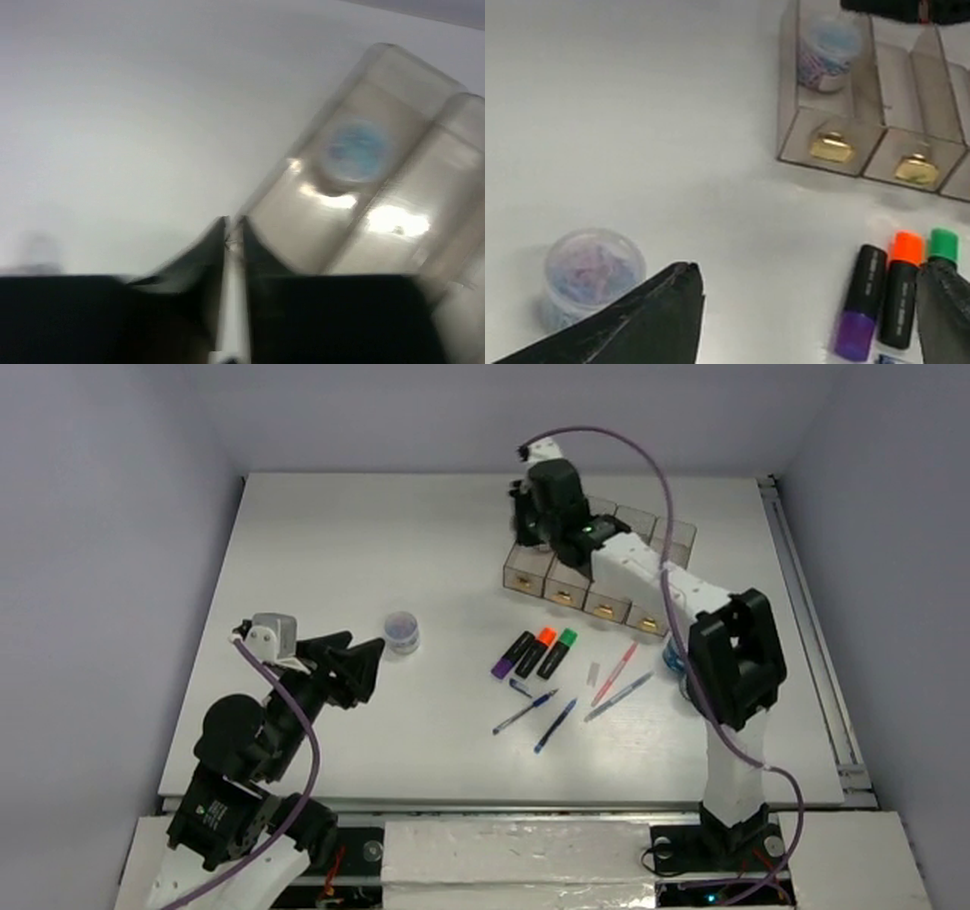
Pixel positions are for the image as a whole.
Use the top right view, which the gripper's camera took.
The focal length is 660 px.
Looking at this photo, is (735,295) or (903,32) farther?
(903,32)

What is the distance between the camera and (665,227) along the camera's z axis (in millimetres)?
499

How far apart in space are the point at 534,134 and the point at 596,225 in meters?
0.10

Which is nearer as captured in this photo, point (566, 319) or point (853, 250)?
point (566, 319)

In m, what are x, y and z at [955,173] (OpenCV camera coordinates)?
(0.206, -0.008, 0.571)

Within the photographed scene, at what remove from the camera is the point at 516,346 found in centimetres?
41.5

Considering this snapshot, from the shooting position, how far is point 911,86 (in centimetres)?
69.9

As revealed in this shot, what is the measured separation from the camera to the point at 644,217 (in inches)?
19.73

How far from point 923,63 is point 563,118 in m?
0.41

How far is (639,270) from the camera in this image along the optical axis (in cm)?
41.8

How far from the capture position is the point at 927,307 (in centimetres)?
12.8

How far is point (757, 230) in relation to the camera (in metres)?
0.52

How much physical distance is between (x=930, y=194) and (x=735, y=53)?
23.5 cm

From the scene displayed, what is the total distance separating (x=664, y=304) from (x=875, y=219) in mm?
460

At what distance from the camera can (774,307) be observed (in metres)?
0.47

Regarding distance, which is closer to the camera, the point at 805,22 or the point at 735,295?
the point at 735,295

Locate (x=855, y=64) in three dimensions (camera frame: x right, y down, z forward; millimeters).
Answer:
(126, -116, 641)

